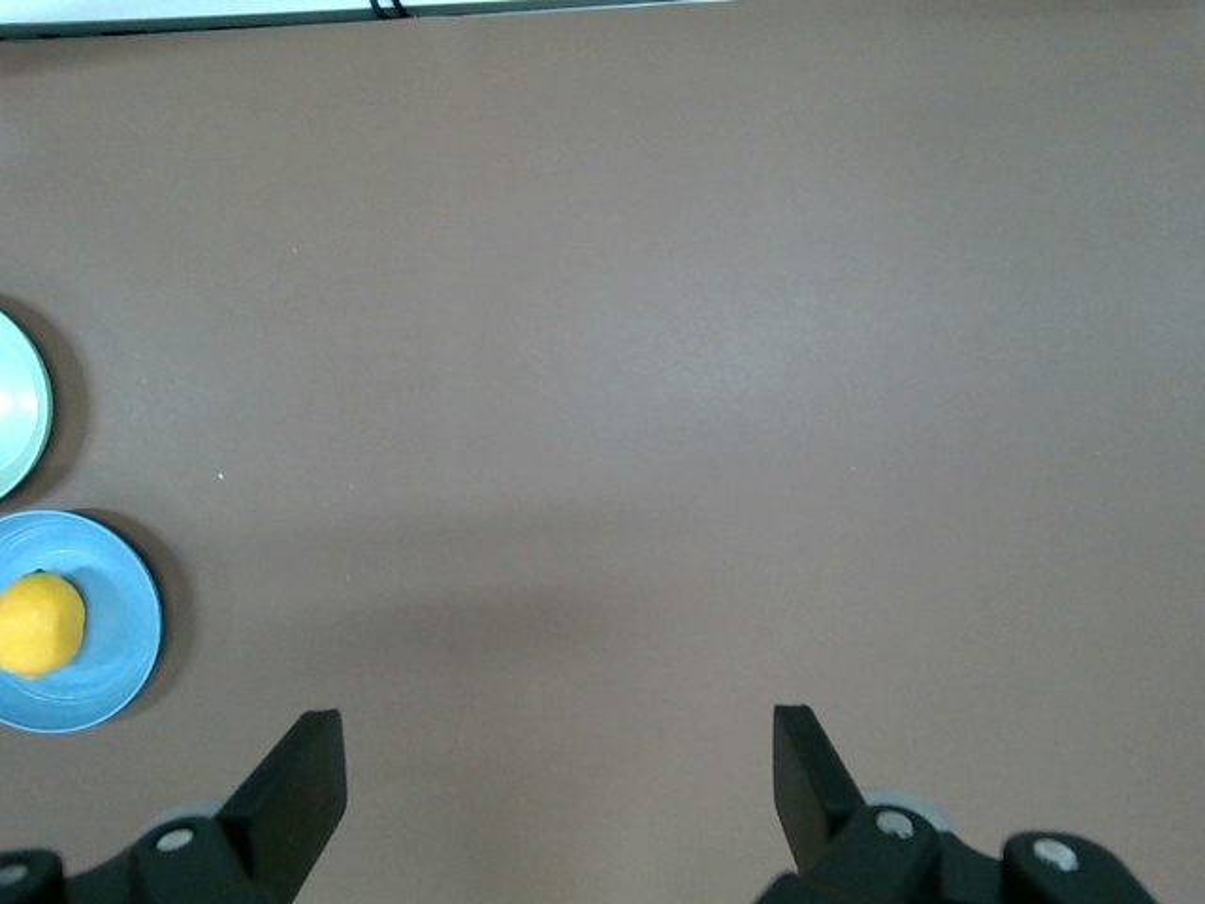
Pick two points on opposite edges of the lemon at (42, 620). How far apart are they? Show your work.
Physical span: about 8.5 cm
Endpoints: (42, 573), (42, 675)
Apparent span = 675 - 573 = 102 px
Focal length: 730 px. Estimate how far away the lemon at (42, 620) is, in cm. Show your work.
Distance = focal length * physical span / apparent span = 730 * 8.5 / 102 = 60.8 cm
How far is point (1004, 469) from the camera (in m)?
0.630
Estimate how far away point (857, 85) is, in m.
0.614
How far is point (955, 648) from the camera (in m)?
0.640
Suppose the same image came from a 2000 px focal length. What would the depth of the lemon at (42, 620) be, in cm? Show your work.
Distance = focal length * physical span / apparent span = 2000 * 8.5 / 102 = 166.7 cm
